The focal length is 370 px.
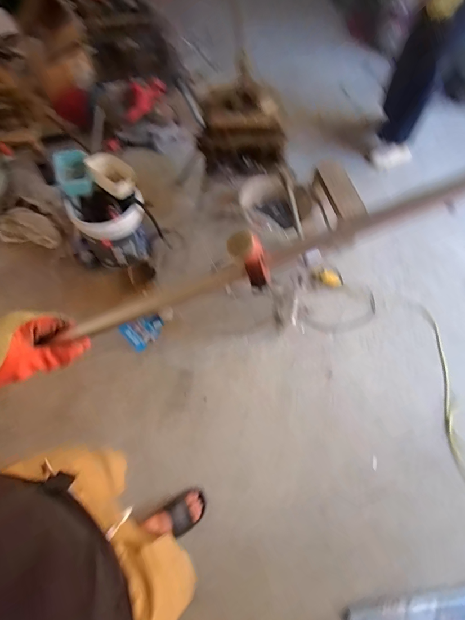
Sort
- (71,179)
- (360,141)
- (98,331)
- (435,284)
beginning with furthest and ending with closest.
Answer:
1. (360,141)
2. (435,284)
3. (98,331)
4. (71,179)

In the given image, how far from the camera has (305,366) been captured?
5.464 ft

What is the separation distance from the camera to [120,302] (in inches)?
68.24

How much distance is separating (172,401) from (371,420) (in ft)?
2.824

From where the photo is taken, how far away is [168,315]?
167.2 cm

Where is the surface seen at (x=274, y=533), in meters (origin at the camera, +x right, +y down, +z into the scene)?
(0.156, 0.830, 1.357)

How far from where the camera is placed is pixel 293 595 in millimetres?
1251

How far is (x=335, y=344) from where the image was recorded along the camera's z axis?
66.81 inches

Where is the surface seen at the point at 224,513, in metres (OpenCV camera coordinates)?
(-0.029, 0.789, 1.414)

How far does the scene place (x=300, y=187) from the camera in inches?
81.83

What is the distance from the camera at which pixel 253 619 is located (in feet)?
4.035

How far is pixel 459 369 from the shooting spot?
1.759 meters

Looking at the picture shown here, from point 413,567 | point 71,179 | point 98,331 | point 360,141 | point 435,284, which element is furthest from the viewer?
point 360,141

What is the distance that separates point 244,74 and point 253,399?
1.270m

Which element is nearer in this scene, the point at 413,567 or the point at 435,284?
the point at 413,567

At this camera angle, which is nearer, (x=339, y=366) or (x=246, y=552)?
(x=246, y=552)

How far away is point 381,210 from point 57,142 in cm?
193.5

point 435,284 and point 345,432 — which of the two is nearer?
point 345,432

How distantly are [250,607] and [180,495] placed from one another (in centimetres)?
42.7

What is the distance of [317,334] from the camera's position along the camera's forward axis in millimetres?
1703

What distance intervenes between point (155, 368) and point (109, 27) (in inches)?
57.84

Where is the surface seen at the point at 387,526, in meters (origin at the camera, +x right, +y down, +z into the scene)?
(0.571, 0.802, 1.351)

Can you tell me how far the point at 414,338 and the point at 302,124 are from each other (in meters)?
1.541
